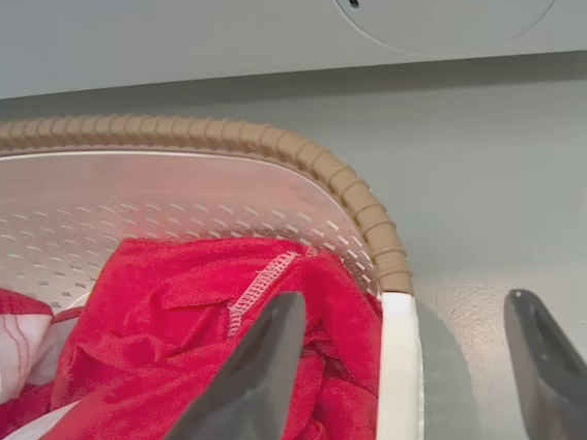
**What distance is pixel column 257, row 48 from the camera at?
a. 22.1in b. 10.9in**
b

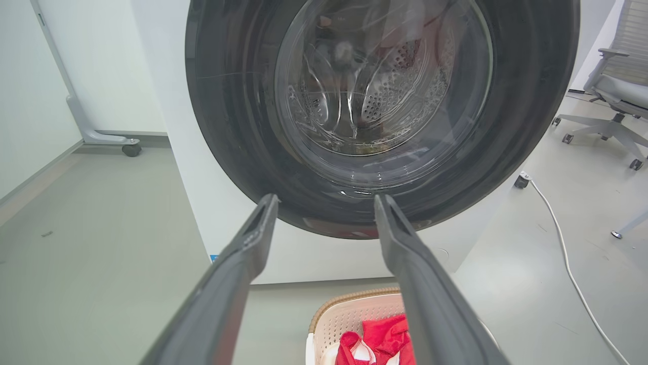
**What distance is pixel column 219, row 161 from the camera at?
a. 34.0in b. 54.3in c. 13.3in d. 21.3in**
c

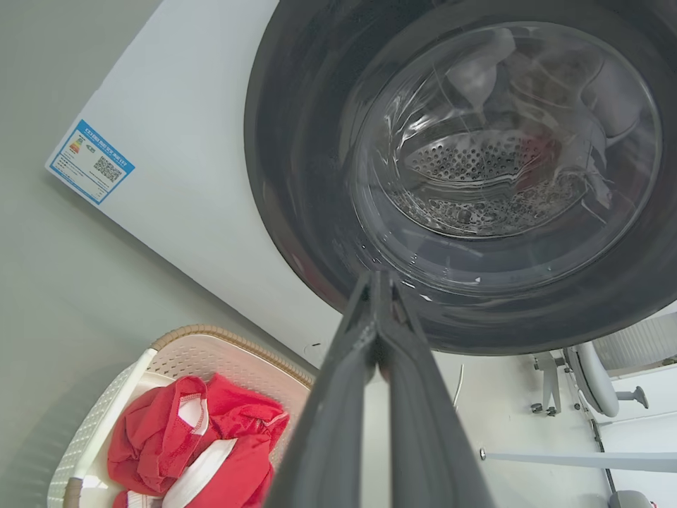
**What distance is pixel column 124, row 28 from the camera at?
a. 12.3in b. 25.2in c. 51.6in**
b

